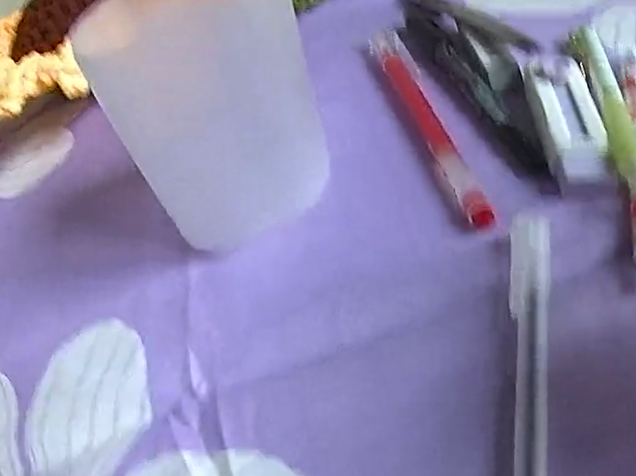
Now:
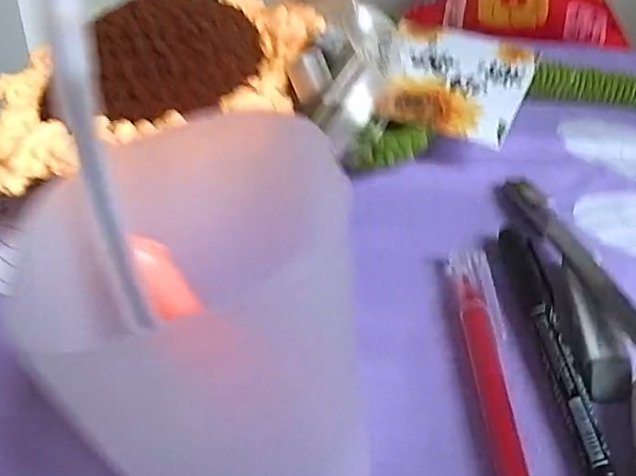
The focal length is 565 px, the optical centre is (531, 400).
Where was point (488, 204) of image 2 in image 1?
[394, 9]
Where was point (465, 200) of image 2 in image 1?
[375, 10]
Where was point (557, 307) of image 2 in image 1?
[455, 46]
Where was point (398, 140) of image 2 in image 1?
out of view
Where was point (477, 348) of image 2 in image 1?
[399, 80]
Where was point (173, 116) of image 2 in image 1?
hidden
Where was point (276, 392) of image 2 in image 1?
[255, 57]
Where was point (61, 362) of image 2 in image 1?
[125, 52]
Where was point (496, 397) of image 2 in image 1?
[418, 102]
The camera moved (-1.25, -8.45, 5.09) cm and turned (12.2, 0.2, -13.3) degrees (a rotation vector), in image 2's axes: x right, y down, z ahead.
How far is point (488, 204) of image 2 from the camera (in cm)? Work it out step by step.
In image 1: (394, 9)
Lens distortion: too large to triangulate
Depth by eye ≈ 24.3 cm
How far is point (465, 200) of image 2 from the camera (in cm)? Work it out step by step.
In image 1: (375, 10)
Lens distortion: too large to triangulate
Depth by eye ≈ 24.3 cm
